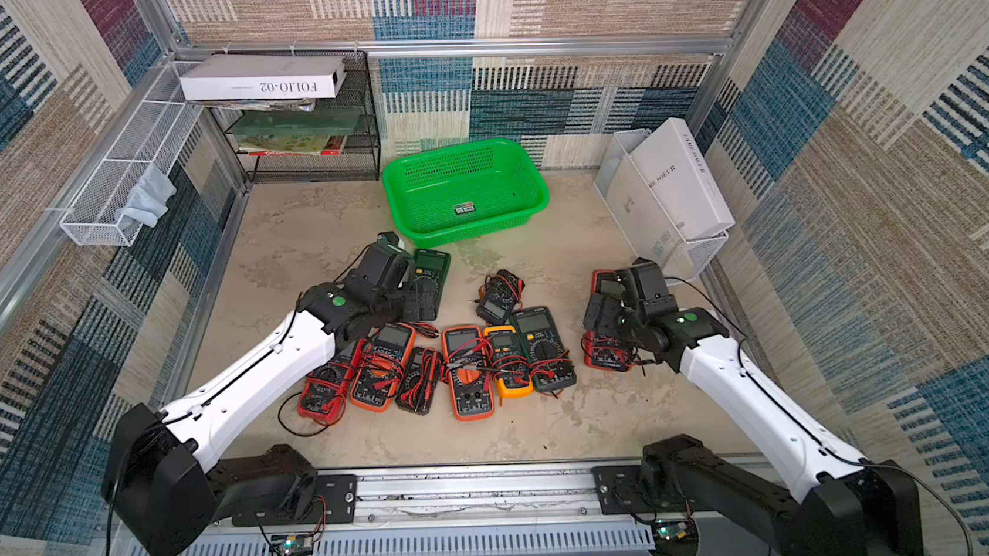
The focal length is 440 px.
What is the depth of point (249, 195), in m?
1.219
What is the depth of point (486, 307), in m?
0.935
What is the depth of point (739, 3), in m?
0.912
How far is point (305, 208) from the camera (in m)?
1.171
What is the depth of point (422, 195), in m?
1.176
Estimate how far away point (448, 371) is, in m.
0.849
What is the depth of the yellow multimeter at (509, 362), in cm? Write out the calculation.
Real size ~ 14.4 cm
Endpoints: (501, 325), (517, 398)
Size in the image = sqrt((517 - 501)**2 + (398 - 325)**2) = 75 px
Distance from the camera = focal length * real size / size in the image = 440 * 14.4 / 75 = 84.5 cm
